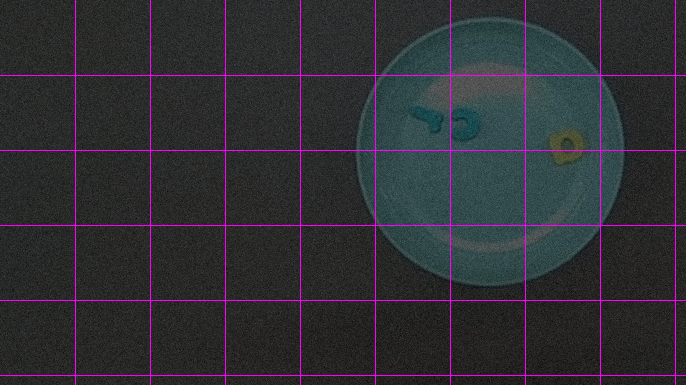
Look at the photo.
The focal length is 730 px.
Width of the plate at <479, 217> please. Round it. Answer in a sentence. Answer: The real-world width of the plate at <479, 217> is close to 20 centimeters.
